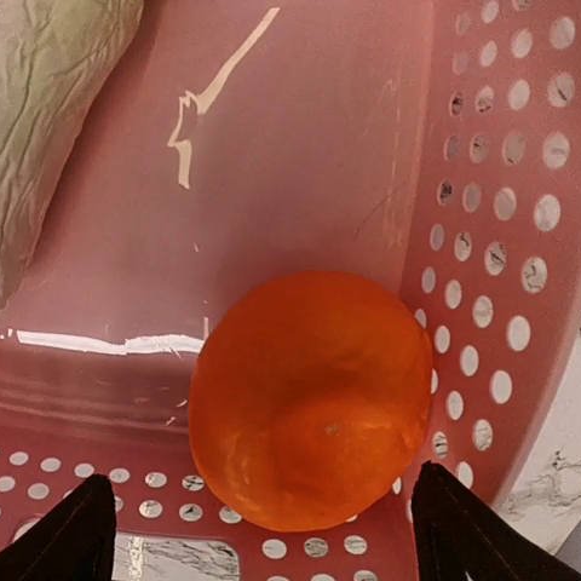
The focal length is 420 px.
Say the move that gets the fingers lined up with the orange.
Answer: right by 1.3 cm, up by 1.6 cm
how far ahead along the gripper direction is the orange
Answer: approximately 1.8 cm
